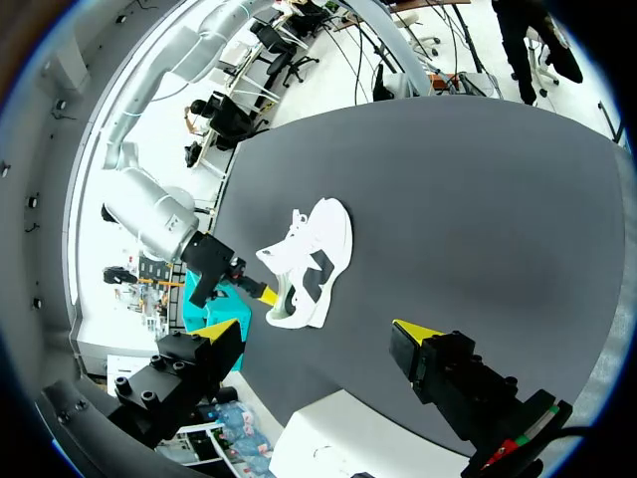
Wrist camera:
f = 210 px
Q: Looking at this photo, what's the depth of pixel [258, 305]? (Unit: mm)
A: About 643 mm
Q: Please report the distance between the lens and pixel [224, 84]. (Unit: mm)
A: About 2426 mm
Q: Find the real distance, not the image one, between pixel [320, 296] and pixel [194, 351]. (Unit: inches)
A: About 16.0 in
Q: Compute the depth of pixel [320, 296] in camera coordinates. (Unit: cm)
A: About 45.5 cm
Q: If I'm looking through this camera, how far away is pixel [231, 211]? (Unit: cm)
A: About 92.1 cm
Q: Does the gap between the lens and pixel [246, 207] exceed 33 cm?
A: Yes
